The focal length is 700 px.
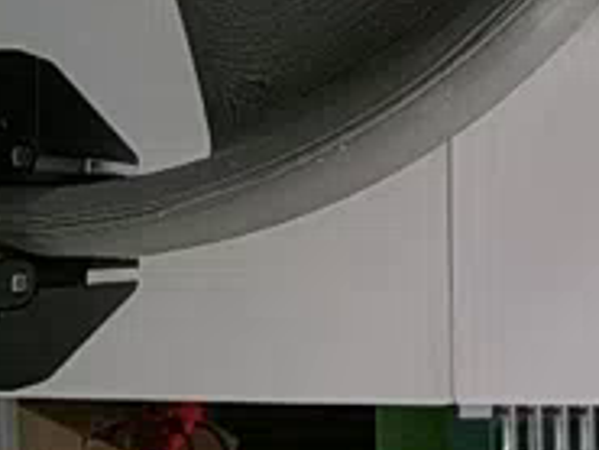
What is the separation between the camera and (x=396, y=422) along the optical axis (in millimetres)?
540

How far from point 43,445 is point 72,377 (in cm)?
42.2

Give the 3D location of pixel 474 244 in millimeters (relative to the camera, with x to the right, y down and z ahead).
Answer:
(106, 12, 413)

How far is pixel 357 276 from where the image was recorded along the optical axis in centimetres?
43.1

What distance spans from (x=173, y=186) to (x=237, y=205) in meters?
0.012

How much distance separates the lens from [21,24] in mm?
485

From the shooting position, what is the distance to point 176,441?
921mm

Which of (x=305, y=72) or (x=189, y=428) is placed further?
(x=189, y=428)

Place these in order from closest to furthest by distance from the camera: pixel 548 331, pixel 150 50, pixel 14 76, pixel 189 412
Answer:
pixel 14 76
pixel 548 331
pixel 150 50
pixel 189 412

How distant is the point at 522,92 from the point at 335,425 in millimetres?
999

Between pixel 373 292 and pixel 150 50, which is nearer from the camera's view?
pixel 373 292

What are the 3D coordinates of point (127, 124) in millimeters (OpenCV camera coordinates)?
(-106, -64, 466)

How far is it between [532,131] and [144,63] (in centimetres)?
24.8

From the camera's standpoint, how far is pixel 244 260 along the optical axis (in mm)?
448

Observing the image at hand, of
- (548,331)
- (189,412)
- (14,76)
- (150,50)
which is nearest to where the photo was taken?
(14,76)

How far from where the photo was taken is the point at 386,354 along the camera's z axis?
0.427m

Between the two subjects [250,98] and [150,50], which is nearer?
[250,98]

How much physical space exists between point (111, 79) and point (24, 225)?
0.353 meters

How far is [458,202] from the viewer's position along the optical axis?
16.37 inches

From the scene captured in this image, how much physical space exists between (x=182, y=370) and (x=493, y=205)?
22.0cm

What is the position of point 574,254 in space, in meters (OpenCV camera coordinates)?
(0.164, 0.018, 0.399)

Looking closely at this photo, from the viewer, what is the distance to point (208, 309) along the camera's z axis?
453 mm

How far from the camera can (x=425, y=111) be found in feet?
0.379
